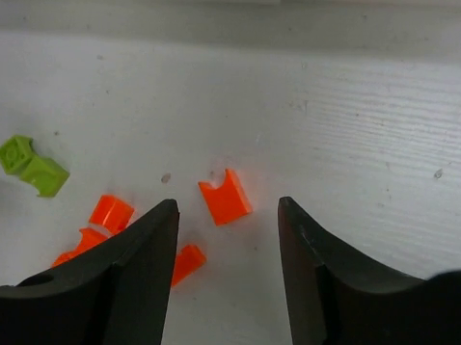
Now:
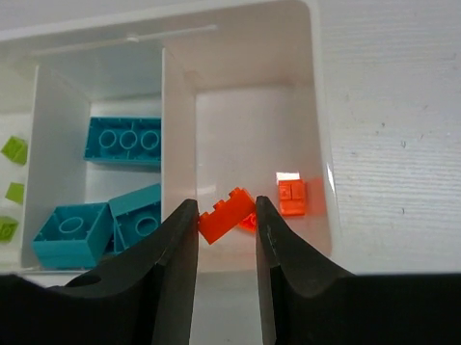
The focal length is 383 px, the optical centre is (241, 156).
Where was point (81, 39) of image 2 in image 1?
out of view
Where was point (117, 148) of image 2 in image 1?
out of view
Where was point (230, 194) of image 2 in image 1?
moved
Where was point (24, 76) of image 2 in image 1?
out of view
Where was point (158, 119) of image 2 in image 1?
out of view
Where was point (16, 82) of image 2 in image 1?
out of view
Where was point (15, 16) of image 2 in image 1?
out of view
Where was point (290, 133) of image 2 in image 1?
out of view
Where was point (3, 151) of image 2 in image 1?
out of view
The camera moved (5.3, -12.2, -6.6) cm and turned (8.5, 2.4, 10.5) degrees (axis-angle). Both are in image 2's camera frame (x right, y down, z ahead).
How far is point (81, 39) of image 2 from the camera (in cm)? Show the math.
In image 1: out of view, so can't triangulate
Depth ≈ 21.8 cm
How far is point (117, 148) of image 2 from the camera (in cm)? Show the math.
In image 1: out of view, so can't triangulate
Depth ≈ 26.5 cm
